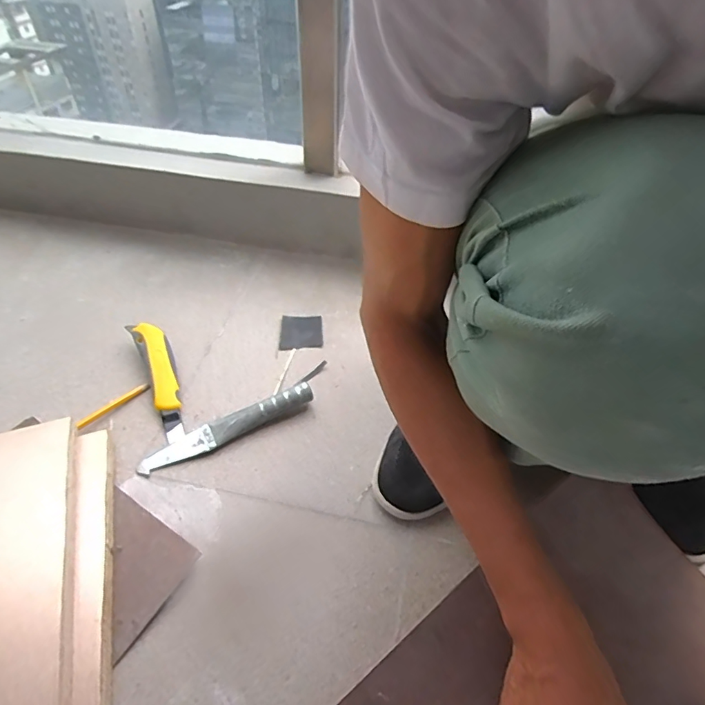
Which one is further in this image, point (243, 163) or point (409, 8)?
point (243, 163)

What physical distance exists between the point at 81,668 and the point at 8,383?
386mm

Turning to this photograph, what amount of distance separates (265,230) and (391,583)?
1.877ft

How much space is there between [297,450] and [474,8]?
449mm

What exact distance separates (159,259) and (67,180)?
21.9 cm

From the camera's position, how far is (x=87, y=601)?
39.7 centimetres

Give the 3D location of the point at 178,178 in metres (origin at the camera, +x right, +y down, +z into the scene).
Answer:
(-0.282, -0.282, 0.758)

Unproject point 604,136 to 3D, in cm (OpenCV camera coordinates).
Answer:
(9.1, -7.7, 16.8)

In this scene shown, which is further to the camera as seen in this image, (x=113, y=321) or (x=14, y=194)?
(x=14, y=194)

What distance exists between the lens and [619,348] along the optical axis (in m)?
0.12

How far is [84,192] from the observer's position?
809 mm

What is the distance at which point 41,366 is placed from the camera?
0.61 m

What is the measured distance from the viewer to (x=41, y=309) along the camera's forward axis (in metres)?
0.69

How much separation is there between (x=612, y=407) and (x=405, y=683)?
0.31m

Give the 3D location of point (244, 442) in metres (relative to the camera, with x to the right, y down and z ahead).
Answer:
(-0.124, 0.103, 0.537)

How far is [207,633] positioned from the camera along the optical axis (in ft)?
1.32

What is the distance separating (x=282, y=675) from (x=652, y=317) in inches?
15.79

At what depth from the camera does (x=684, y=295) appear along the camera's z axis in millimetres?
118

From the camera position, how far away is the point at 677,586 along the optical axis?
0.42 metres

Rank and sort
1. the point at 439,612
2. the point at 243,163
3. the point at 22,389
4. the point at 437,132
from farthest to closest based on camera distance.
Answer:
the point at 243,163 > the point at 22,389 > the point at 439,612 > the point at 437,132

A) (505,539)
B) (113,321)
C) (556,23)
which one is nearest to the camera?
(556,23)

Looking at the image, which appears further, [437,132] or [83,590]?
[83,590]

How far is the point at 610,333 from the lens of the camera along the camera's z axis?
4.91 inches
